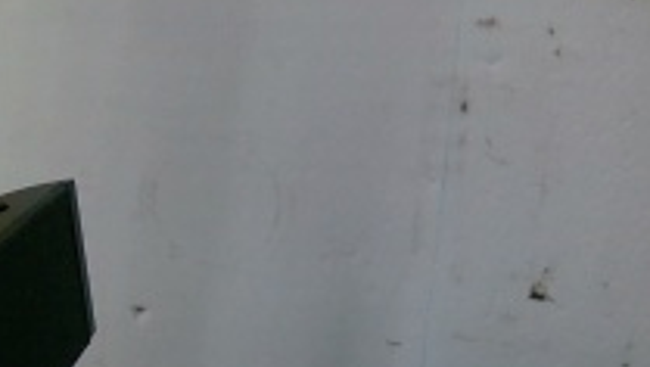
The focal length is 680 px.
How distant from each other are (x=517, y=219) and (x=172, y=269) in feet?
0.439

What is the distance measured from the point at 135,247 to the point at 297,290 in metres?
0.066

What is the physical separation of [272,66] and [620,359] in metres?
0.172

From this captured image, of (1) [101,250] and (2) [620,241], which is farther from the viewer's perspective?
(1) [101,250]

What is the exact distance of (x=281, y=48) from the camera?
255 mm

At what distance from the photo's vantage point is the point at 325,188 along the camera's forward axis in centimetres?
25.7

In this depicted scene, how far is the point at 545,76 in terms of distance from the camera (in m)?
0.246

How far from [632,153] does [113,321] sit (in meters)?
0.209

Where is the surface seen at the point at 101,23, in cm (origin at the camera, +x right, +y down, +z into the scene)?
(-8.6, -6.1, 26.2)

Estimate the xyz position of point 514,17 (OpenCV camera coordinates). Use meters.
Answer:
(0.070, -0.061, 0.246)

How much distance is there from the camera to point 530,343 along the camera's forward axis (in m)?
0.253

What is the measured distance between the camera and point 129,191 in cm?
26.5

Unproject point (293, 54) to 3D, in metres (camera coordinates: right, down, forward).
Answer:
(-0.011, -0.048, 0.255)

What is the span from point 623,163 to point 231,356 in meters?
0.166

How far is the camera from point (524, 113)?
0.248 m

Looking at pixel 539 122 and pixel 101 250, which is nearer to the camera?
pixel 539 122

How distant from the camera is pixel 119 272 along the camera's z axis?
26.8cm

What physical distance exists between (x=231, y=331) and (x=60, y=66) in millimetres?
122

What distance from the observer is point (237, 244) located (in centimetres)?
26.2

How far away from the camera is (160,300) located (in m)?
0.267
